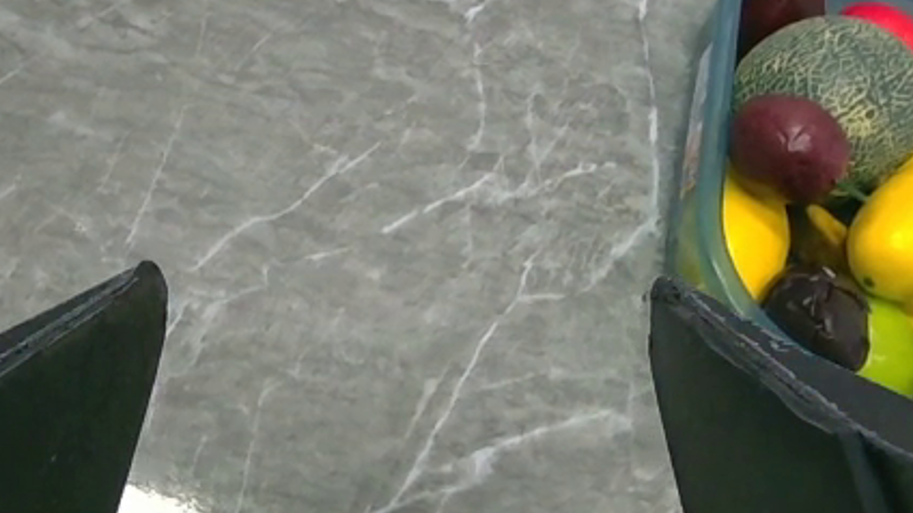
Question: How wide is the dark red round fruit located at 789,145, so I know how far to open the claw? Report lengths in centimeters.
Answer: About 6.5 cm

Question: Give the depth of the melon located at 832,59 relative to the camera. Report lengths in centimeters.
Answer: About 48.2 cm

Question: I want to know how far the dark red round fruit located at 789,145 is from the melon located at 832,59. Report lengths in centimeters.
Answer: About 7.8 cm

